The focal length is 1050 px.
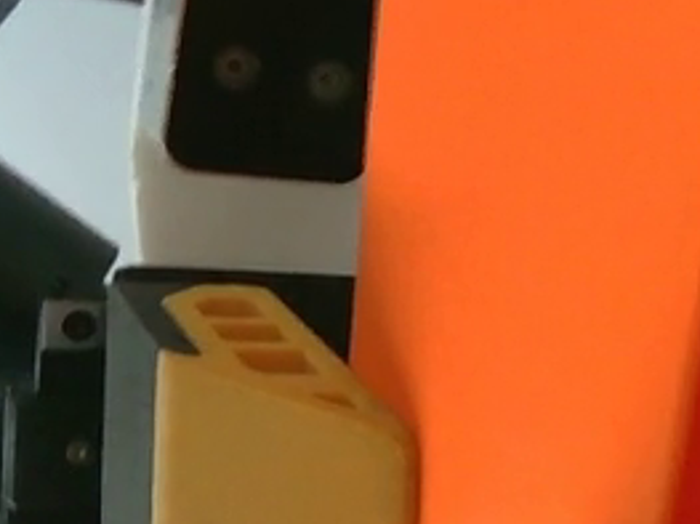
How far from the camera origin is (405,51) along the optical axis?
13.8cm

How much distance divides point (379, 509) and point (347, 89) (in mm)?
98

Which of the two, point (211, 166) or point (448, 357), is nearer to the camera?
point (448, 357)

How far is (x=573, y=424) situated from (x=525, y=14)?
42 millimetres

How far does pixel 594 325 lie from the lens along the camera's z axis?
0.09m

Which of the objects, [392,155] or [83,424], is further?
[83,424]

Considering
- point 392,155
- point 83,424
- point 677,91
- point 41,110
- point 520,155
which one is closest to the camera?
point 677,91

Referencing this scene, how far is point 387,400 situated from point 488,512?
0.118 ft

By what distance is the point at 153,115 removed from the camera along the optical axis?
0.20 metres

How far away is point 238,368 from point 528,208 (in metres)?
0.06

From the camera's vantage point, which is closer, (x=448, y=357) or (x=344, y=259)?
(x=448, y=357)

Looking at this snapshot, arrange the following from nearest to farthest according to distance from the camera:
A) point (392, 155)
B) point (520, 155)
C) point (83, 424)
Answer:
point (520, 155) → point (392, 155) → point (83, 424)

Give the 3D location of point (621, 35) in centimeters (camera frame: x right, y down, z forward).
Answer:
(2.3, -1.9, 8.6)

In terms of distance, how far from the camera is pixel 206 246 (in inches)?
8.09

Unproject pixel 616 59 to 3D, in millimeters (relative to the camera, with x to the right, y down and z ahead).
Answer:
(22, -17, 86)

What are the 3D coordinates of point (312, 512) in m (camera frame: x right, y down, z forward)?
(-0.004, 0.032, 0.135)

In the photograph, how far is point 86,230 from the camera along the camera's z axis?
279 millimetres

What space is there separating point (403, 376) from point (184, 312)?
4.2 centimetres

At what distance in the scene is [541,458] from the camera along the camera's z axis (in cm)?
9.7

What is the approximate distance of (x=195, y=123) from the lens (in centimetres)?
20.0

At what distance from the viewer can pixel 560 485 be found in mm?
92

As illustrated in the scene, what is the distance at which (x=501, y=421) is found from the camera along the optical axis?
105mm

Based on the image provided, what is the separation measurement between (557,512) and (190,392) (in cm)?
6.3
